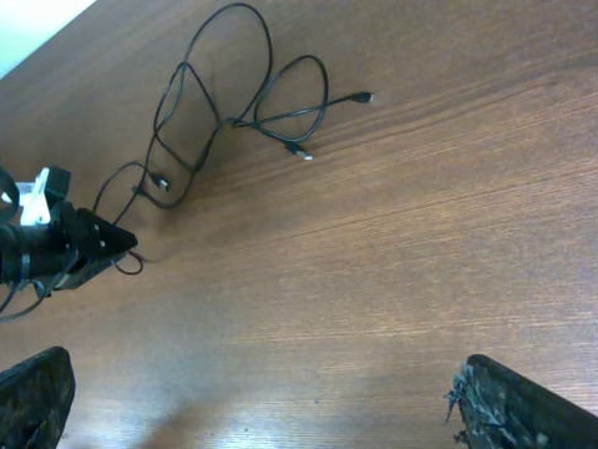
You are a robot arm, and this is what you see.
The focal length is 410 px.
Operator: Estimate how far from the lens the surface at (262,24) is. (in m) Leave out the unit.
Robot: 0.488
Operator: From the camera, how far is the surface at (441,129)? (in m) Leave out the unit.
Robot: 0.372
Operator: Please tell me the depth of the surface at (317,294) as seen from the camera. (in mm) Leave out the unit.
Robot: 408
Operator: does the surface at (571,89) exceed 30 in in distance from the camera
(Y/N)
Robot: N
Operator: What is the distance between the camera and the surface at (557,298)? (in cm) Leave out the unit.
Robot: 31.6
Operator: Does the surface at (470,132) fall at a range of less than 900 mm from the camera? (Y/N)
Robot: Y
